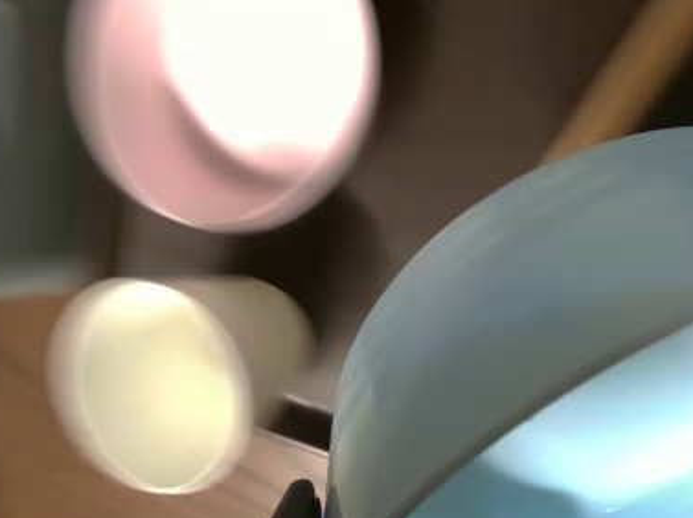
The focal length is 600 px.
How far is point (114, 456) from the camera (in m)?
0.214
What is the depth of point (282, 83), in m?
0.250
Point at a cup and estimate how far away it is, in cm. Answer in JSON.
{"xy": [177, 351], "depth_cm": 20.4}
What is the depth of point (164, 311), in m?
0.199
